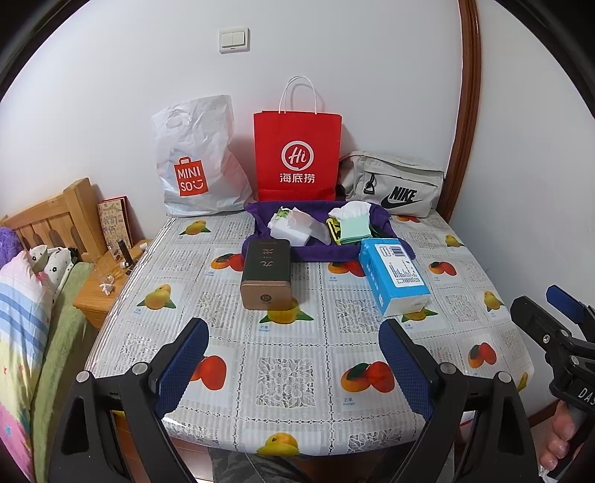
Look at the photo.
Q1. Which is further off, pixel column 419, row 294 or pixel column 408, row 112?
A1. Pixel column 408, row 112.

Q2. Estimate depth: pixel column 424, row 285. (in inches) A rough figure will do.
A2. About 14 inches.

Q3. Which one is closer up, pixel column 209, row 118 or pixel column 282, row 431?
A3. Pixel column 282, row 431.

Q4. Pixel column 274, row 405 is how far from the camera? (in inches) A rough figure will do.
A4. About 10 inches.

Q5. Estimate the camera's range to pixel column 136, row 311. (in inches) A rough figure will do.
A5. About 14 inches.

